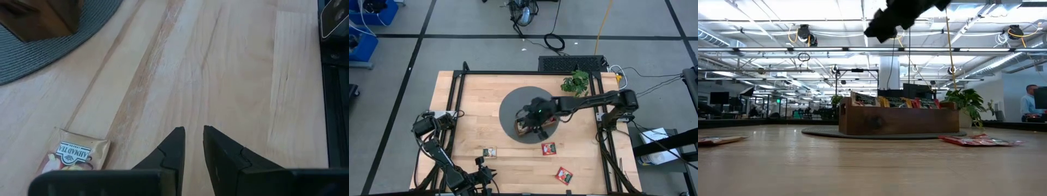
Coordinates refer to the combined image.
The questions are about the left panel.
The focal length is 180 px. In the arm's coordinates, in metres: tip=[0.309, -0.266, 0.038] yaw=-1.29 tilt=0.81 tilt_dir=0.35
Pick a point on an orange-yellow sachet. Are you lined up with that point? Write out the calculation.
Orange-yellow sachet: at (76, 155)
Going straight down, the gripper lands at: (191, 147)
Offset right in the image ~ -0.106 m
Offset up in the image ~ -0.006 m
Image right, in the arm's axes = (cos(yaw), sin(yaw)) = (cos(-1.29), sin(-1.29)) = (0.277, -0.961)
Image up, in the arm's axes = (-sin(yaw), cos(yaw)) = (0.961, 0.277)
Move = offset right * image right + offset up * image up = -0.106 * (0.277, -0.961) + (-0.006) * (0.961, 0.277) = (-0.035, 0.100) m
Target = tip + move = (0.309, -0.266) + (-0.035, 0.100) = (0.274, -0.166) m
Length of the move = sqrt((-0.035)**2 + 0.100**2) = 0.106 m
Lined up (within 0.02 m)? 0.106 >= 0.02, so no
